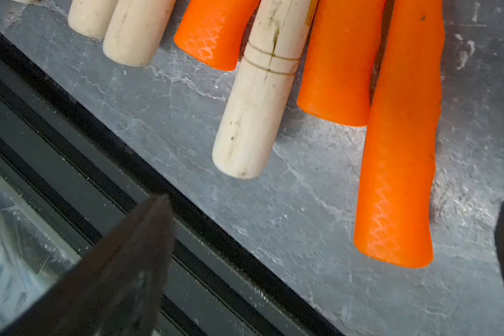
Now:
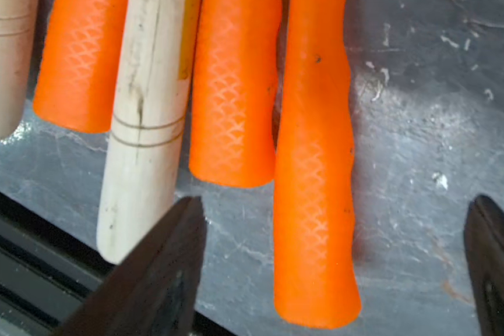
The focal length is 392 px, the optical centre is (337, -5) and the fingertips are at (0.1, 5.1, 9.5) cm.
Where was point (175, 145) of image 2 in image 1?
[291, 80]
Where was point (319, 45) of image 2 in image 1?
[423, 7]
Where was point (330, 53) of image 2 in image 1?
[432, 14]
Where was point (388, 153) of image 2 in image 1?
[467, 118]
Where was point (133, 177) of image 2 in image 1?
[259, 97]
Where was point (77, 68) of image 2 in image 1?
[220, 8]
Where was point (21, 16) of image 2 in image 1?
out of view
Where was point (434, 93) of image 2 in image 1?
out of view
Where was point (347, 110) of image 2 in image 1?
[438, 70]
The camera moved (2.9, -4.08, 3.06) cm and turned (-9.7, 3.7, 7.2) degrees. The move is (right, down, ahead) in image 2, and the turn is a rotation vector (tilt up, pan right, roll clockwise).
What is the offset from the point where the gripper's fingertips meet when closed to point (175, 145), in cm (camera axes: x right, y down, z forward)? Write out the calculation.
Match in image 1: (291, 80)
Lens distortion: small
Corrected for the turn = (291, 80) rotated by (9.7, -3.7, -7.2) degrees = (273, 19)
Disparity in y = 19 - 145 = -126 px
Pixels from centre = 19 - (-5) = 24 px
Depth = (focal length * move down - pixels from centre * move ahead) / disparity = (392 * (-4.08) - 24 * 3.06) / (-126) = (-1599.36 - 73.44) / (-126) = -1672.8 / (-126) = 13.3 cm
Right of the camera ≈ -5.5 cm
Down from the camera ≈ 4.8 cm
From the fingertips = (right, down, depth) - fingertips = (-5.5, 4.8, 13.3) - (0.1, 5.1, 9.5) = (-5.6, -0.3, 3.8) cm
Between the fingers? no
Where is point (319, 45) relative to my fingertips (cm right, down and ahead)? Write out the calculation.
Match in image 1: (423, 7)
Lens distortion: small
Corrected for the turn = (423, 7) rotated by (9.7, -3.7, -7.2) degrees = (394, -69)
Disparity in y = -69 - 45 = -114 px
Pixels from centre = -69 - (-5) = -64 px
Depth = (focal length * move down - pixels from centre * move ahead) / disparity = (392 * (-4.08) - (-64) * 3.06) / (-114) = (-1599.36 - (-195.84)) / (-114) = -1403.52 / (-114) = 12.3 cm
Right of the camera = (x - centre x) * depth / focal length = (319 - 337) * 12.3 / 392 = -0.6 cm
Down from the camera = (y - centre y) * depth / focal length = (45 - (-5)) * 12.3 / 392 = 1.6 cm
From the fingertips = (right, down, depth) - fingertips = (-0.6, 1.6, 12.3) - (0.1, 5.1, 9.5) = (-0.7, -3.5, 2.8) cm
Between the fingers? no
